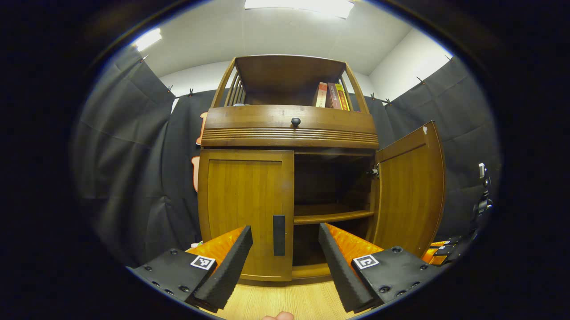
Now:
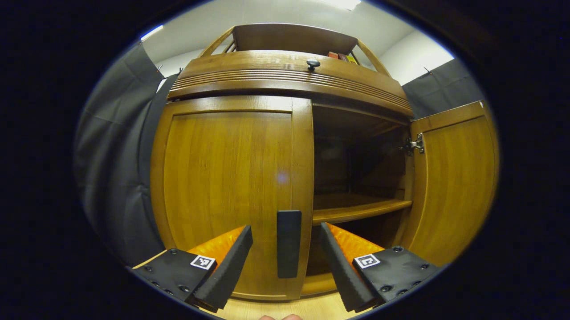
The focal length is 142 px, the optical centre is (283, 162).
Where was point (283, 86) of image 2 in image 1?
[276, 143]
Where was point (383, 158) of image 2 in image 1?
[359, 178]
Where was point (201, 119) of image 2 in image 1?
[229, 164]
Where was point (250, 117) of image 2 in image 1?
[257, 164]
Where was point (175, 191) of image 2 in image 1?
[215, 206]
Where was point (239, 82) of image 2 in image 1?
[248, 139]
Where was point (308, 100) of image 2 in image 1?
[292, 152]
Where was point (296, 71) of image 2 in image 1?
[285, 128]
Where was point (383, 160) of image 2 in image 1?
[359, 179]
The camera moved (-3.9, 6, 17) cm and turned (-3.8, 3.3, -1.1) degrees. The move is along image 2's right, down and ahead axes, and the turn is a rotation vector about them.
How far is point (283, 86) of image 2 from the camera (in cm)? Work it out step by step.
Same point in image 1: (276, 143)
Lens distortion: too large to triangulate
Estimated depth ≈ 20.5 cm
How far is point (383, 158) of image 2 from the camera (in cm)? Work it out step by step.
Same point in image 1: (359, 178)
Lens distortion: too large to triangulate
Estimated depth ≈ 36.8 cm
